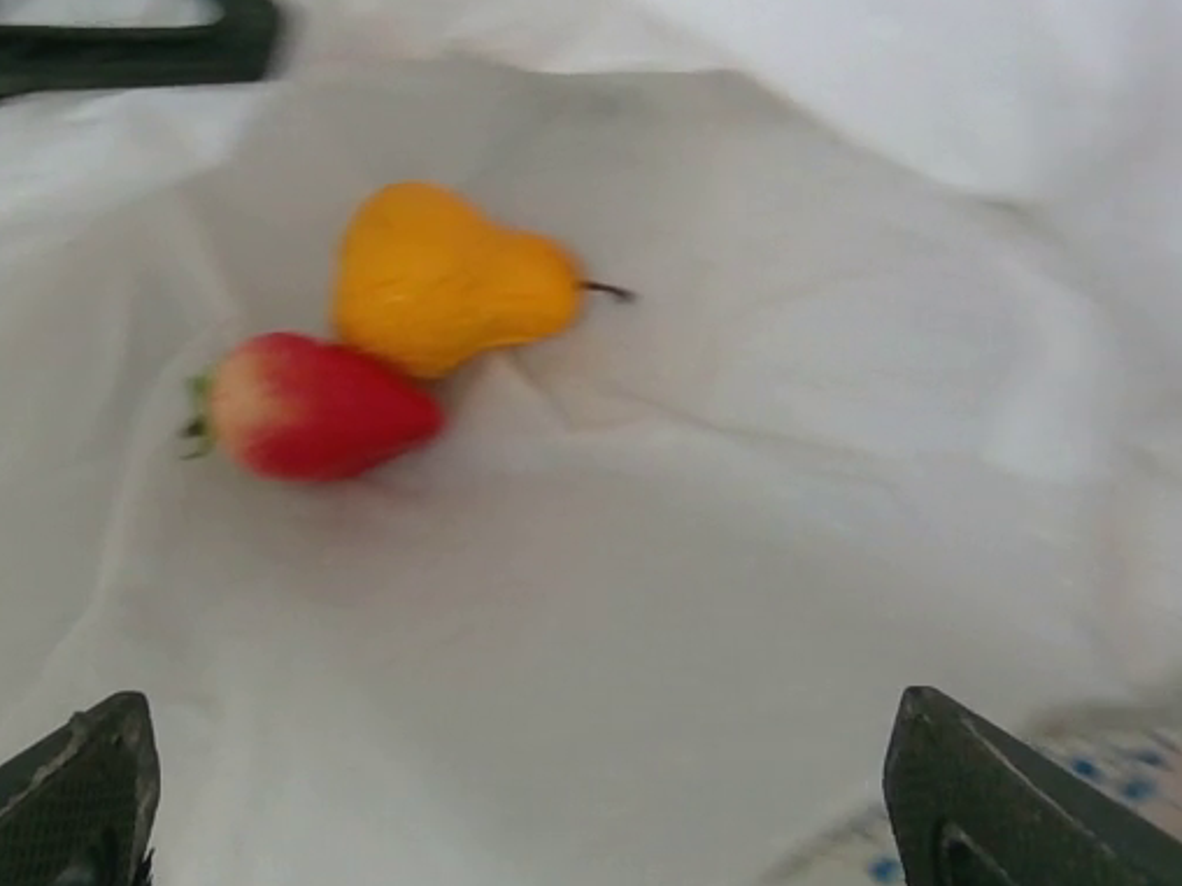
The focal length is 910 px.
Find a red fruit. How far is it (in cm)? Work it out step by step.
Position in the image: (301, 408)
Endpoints: (298, 479), (334, 344)
Span in the image = √((334 − 298)² + (479 − 344)²) = 140 px
Actual span ≈ 4.6 cm
Depth = focal length × actual span / span in the image = 910 × 4.6 / 140 = 29.9 cm
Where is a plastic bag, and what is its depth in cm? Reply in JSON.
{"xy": [520, 691], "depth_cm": 26.1}
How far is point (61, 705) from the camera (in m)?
0.307
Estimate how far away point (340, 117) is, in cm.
44.5
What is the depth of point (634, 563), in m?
0.272
